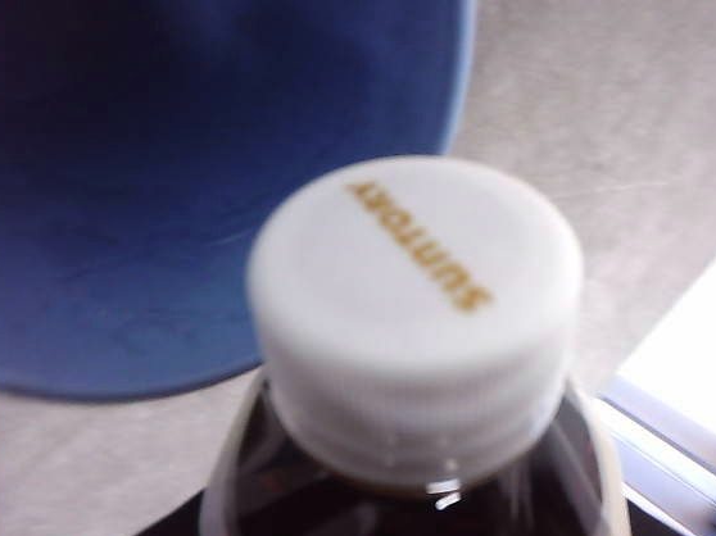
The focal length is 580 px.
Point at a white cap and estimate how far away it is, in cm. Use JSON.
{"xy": [416, 278], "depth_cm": 6.8}
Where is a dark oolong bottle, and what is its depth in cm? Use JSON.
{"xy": [416, 467], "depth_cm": 7.3}
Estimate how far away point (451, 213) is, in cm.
6.5
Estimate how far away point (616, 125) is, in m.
0.370
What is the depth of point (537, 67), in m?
0.284
